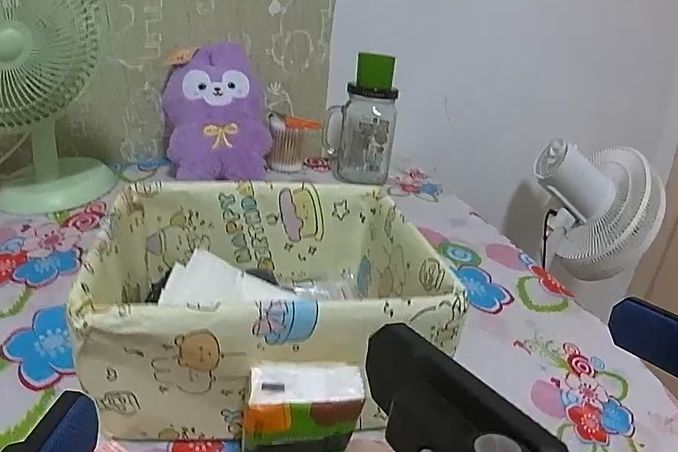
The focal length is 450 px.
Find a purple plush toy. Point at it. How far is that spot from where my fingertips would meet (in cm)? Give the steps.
Where the fingertips would meet: at (280, 384), depth ~ 13.1 cm
Purple plush toy: at (213, 98), depth ~ 55.2 cm
Ahead = object depth - fingertip depth = 55.2 - 13.1 = 42.1 cm
Right of the fingertips ~ -8.8 cm
Down from the fingertips ~ -25.5 cm
Straight-line distance = sqrt(ahead**2 + right**2 + down**2) = sqrt(42.1**2 + (-8.8)**2 + (-25.5)**2) = 50.0 cm
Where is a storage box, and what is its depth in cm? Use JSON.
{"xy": [160, 371], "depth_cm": 20.3}
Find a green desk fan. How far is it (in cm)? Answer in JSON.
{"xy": [14, 28], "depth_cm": 34.4}
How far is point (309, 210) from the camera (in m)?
0.330
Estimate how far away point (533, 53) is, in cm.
70.8
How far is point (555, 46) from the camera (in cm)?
70.6
